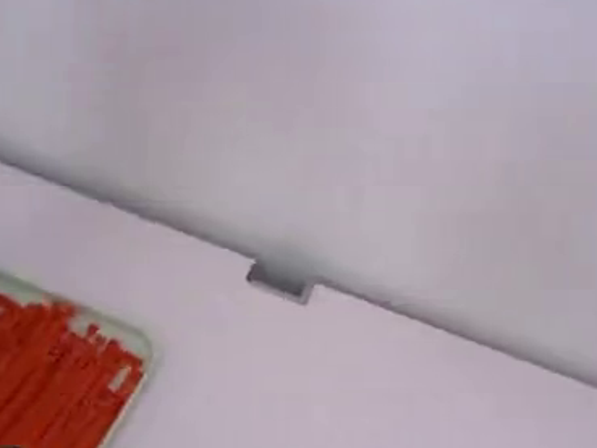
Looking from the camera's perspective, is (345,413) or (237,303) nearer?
(345,413)

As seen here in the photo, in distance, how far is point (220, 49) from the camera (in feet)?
1.721

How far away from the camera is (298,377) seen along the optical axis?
559mm

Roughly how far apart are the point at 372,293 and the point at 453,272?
0.305ft

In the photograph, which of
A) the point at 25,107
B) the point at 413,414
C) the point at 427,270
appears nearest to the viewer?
the point at 413,414

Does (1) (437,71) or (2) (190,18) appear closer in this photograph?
(1) (437,71)

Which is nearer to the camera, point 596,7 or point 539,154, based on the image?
point 596,7

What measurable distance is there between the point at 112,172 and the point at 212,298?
0.174 metres

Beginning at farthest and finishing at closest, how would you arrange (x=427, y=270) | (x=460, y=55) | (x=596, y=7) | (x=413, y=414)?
(x=427, y=270)
(x=413, y=414)
(x=460, y=55)
(x=596, y=7)

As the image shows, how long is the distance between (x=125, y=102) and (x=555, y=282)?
0.424 m

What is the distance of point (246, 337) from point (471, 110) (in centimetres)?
27.9

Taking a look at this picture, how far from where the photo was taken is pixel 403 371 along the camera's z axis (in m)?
0.579

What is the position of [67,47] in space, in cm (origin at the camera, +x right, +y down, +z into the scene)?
(-20.4, -15.6, 58.0)

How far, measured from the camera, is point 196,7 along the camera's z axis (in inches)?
20.01

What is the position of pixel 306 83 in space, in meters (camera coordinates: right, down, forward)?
(0.007, -0.113, 0.516)

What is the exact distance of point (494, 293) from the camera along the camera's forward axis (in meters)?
0.586

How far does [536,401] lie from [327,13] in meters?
0.395

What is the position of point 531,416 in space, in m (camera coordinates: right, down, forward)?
(0.215, 0.178, 0.566)

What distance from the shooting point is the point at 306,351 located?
57.9 cm

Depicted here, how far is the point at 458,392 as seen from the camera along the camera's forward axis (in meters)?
0.573

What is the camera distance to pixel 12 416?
488mm

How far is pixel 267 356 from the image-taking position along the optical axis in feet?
1.869

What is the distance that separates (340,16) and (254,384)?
309 mm
